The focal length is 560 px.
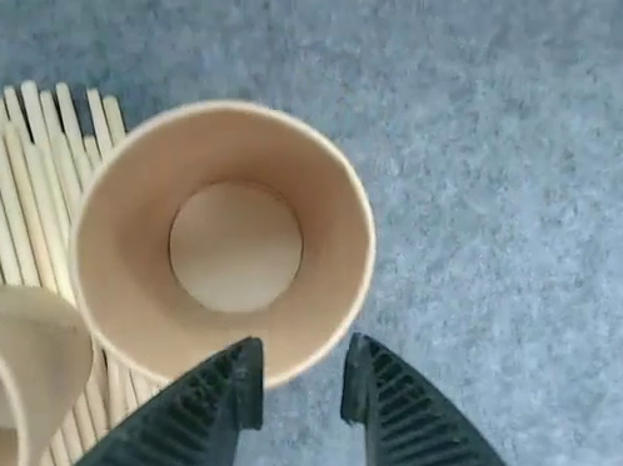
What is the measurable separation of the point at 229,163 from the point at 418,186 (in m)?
0.081

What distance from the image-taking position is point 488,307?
23.7 cm

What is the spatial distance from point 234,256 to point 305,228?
3.2 cm

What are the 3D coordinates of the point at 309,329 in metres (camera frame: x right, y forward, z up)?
(-0.001, 0.172, -0.030)

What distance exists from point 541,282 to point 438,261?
0.045 meters

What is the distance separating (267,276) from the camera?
23.0 cm

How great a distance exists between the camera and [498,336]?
9.36 inches

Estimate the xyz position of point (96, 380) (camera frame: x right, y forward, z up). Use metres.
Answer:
(-0.086, 0.223, -0.059)

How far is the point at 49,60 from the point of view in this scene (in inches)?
8.83

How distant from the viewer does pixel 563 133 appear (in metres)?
0.239

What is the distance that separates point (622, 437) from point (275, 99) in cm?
20.5

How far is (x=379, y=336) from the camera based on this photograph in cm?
23.3

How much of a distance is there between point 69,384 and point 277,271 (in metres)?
0.087

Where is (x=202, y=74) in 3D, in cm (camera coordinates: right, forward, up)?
(-4.4, 22.8, 6.4)

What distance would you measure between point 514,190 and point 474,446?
0.165 m

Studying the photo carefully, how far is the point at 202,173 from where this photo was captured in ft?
0.675

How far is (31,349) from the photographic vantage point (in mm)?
156

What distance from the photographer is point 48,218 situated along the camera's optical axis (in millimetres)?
222
